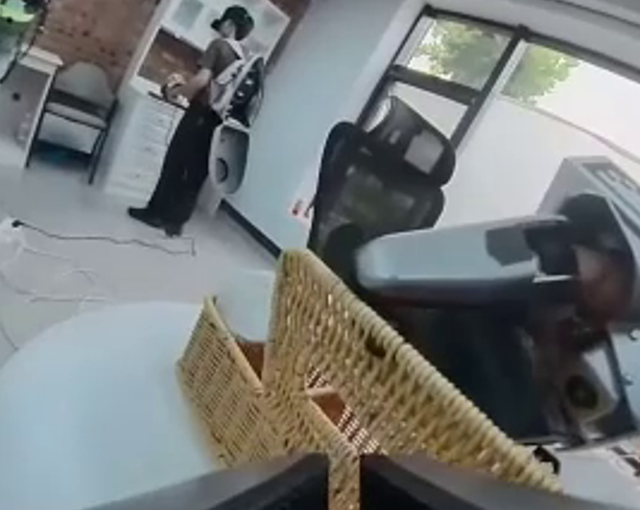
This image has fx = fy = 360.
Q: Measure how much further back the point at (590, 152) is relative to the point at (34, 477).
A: Approximately 5.7 feet.
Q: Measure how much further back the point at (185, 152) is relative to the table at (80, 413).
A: Approximately 6.5 feet.
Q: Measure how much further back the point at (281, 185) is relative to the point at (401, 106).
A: Approximately 7.0 feet.
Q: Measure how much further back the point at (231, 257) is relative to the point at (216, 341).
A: Approximately 7.3 feet.
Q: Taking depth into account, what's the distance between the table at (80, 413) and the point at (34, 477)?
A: Approximately 0.2 feet.
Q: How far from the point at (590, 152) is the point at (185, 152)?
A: Approximately 8.5 feet.
